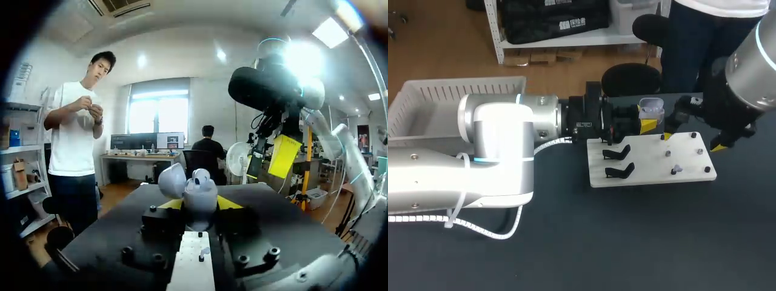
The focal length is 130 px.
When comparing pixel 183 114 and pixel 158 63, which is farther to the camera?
pixel 183 114

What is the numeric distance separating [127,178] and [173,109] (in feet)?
6.76

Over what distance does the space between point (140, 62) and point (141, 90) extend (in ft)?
3.16

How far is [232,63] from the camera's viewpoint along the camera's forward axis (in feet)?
7.00

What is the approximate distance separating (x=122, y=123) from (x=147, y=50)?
1.98 meters

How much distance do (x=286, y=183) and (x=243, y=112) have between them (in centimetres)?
190.6

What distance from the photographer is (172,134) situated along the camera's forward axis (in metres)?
2.53

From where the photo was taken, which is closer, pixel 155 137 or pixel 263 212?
pixel 263 212

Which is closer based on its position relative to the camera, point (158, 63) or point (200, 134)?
point (158, 63)

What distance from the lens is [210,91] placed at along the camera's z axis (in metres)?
2.77

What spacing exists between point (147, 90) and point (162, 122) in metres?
0.98

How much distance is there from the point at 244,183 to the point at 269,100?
1.06 metres

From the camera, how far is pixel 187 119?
9.460 ft

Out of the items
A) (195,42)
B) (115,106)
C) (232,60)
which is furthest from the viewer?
(115,106)

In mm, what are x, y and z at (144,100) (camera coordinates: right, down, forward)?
(-1390, -1201, 2860)

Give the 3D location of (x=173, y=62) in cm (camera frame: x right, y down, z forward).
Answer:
(-51.9, -173.1, 210.0)

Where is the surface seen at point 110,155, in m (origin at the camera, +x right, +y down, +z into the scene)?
(-1.738, 0.150, 2.056)

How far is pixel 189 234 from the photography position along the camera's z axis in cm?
26.2

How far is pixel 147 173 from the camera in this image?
280.2cm

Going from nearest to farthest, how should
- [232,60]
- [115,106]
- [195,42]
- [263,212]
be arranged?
1. [263,212]
2. [195,42]
3. [232,60]
4. [115,106]

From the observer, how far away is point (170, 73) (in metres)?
2.49

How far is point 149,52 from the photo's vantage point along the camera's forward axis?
169.0 cm

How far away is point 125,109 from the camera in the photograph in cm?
285.1
